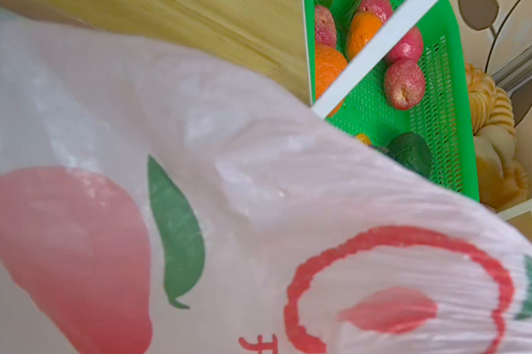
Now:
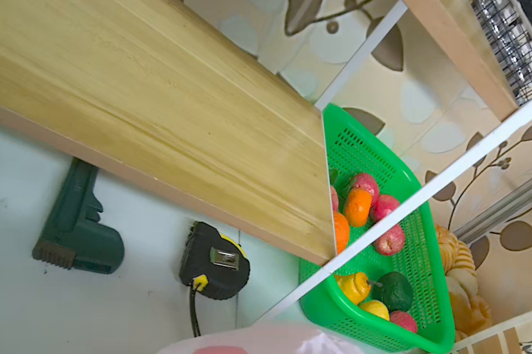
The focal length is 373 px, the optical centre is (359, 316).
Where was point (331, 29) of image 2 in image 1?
out of view
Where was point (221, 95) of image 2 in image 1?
out of view
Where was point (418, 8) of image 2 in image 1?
out of view
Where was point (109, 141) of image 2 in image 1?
out of view
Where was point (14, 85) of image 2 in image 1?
out of view
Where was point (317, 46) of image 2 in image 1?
out of view
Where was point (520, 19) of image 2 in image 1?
out of view
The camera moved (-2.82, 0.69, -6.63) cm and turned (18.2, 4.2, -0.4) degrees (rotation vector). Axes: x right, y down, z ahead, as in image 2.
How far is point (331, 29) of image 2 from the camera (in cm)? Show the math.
Match in image 1: out of view, so can't triangulate
Depth ≈ 52.1 cm
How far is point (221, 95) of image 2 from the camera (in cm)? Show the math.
Match in image 1: out of view, so can't triangulate
Depth ≈ 30.9 cm
